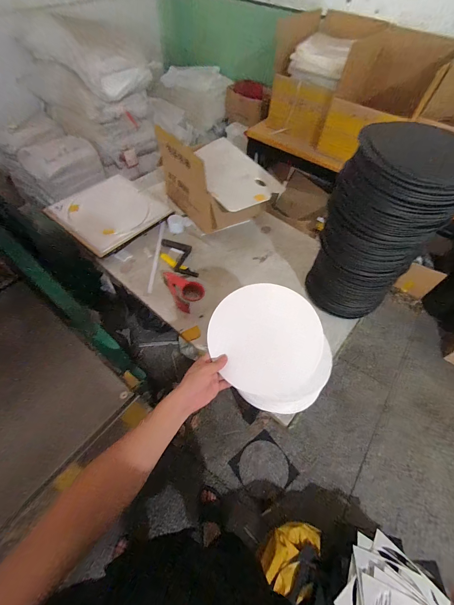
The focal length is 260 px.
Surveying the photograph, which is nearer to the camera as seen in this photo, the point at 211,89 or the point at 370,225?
the point at 370,225

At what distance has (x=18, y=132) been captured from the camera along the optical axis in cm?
152.9

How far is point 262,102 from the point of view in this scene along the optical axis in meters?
2.011

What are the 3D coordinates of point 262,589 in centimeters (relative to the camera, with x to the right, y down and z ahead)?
(12.5, 100.2, 90.6)

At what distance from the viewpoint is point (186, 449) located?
1.300 metres

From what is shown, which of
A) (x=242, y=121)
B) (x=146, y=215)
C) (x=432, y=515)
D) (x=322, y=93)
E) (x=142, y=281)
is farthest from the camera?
(x=242, y=121)

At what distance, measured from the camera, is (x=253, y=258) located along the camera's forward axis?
1018mm

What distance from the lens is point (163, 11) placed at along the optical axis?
1.910m

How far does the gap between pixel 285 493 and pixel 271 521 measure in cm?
12.9

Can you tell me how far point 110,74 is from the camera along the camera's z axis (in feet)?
4.748

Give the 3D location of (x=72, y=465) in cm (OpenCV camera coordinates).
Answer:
(-30.6, 32.3, 51.3)

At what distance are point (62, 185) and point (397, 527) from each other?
97.42 inches

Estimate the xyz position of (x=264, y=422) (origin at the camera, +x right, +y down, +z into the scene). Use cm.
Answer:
(19.8, 63.9, 138.4)

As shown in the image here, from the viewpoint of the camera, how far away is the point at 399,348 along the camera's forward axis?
1.570m

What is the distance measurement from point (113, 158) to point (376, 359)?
2112 millimetres

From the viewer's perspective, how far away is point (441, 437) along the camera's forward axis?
1345mm

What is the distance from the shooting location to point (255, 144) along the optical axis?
185.7cm

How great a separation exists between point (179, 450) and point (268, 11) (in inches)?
116.87

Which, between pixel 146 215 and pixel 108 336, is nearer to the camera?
pixel 108 336

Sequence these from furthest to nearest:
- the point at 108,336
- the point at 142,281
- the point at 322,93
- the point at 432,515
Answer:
the point at 322,93 > the point at 432,515 > the point at 142,281 > the point at 108,336

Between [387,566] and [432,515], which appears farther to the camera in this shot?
[432,515]

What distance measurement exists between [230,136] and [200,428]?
6.984 feet

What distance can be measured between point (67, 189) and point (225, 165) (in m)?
1.080
